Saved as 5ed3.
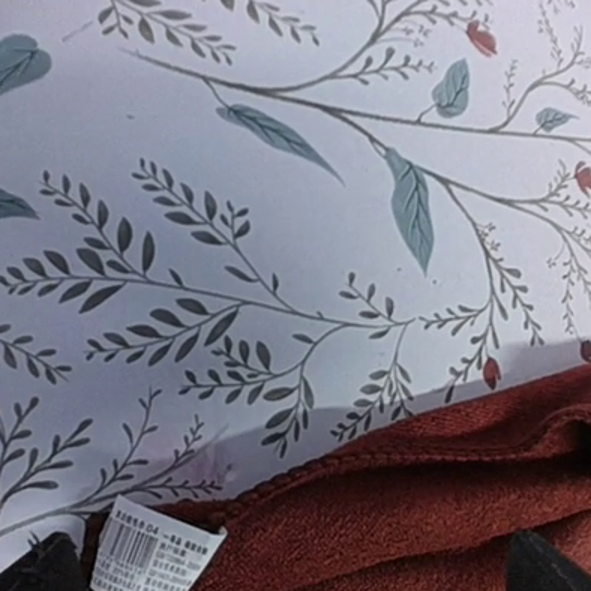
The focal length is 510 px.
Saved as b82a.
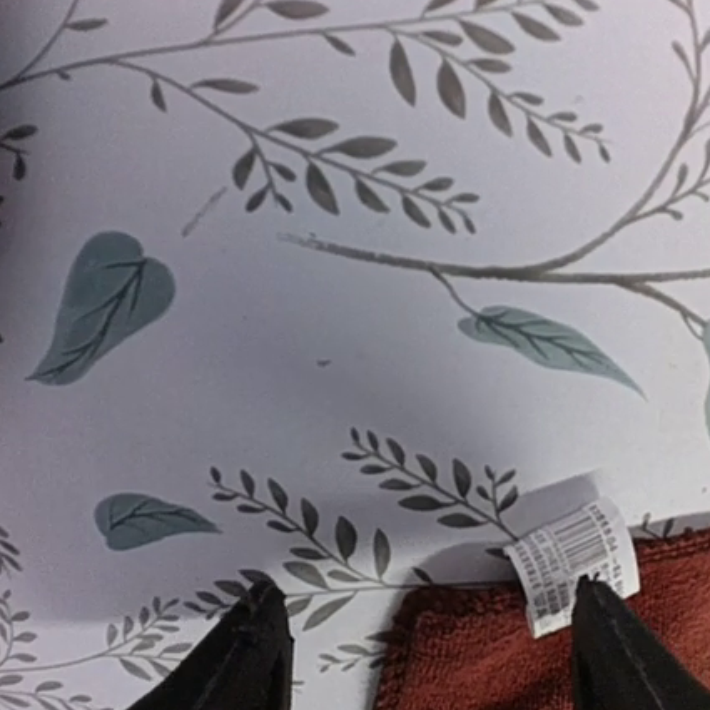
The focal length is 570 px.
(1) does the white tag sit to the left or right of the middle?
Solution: Right.
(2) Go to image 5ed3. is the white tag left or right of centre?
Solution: Left.
